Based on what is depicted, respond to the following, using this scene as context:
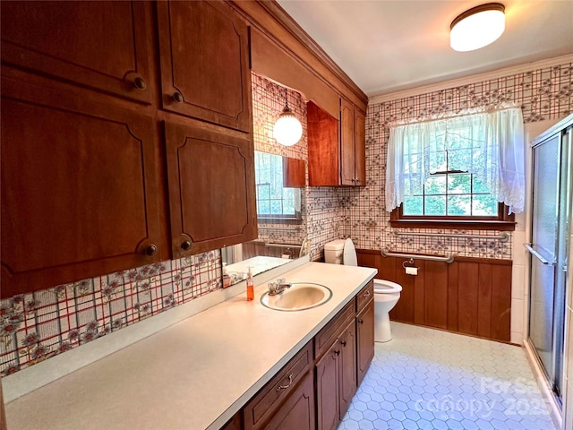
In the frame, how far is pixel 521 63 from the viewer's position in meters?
2.22

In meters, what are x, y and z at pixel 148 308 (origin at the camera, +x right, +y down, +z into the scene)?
(-0.60, 0.41, 1.21)

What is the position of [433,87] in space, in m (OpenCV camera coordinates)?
(1.38, -1.20, 2.60)

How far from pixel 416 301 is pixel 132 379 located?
2.66 meters

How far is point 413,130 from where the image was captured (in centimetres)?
268

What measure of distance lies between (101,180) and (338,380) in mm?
1557

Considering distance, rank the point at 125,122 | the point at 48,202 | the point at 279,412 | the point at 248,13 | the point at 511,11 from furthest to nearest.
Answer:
the point at 511,11, the point at 248,13, the point at 279,412, the point at 125,122, the point at 48,202

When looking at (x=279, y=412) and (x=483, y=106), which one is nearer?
(x=279, y=412)

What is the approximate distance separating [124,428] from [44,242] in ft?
1.71

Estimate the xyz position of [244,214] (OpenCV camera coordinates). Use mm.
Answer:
(-187, -2, 1245)

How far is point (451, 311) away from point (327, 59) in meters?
2.52

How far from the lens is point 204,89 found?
1.04 m

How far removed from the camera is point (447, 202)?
2654 millimetres

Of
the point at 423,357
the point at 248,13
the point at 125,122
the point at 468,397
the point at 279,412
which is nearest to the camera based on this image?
the point at 125,122

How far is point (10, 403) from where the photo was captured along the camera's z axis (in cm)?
82

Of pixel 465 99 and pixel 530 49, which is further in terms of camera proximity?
pixel 465 99

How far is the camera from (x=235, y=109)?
1.18 meters

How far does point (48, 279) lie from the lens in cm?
66

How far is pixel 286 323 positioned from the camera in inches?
50.3

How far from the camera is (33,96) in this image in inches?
24.5

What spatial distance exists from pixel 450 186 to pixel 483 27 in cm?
137

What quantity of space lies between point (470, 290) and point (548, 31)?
205 centimetres

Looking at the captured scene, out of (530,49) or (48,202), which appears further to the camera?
(530,49)
